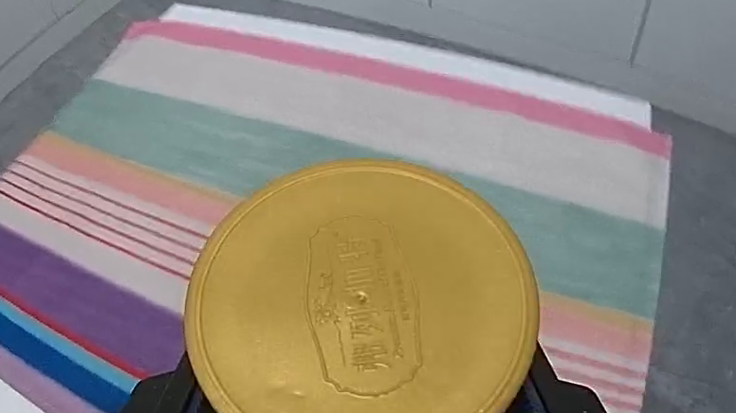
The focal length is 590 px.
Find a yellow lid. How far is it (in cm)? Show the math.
Location: (359, 310)
Edges: (185, 318), (538, 318)
Size in pixels = 538 - 185 = 353 px
Physical size ≈ 5.5 cm
Depth = focal length × physical size / size in pixels = 590 × 5.5 / 353 = 9.2 cm
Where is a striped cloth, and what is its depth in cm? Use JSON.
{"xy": [60, 284], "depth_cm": 40.2}
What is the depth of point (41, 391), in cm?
34.3
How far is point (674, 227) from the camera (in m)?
0.959
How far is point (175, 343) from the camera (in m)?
0.370
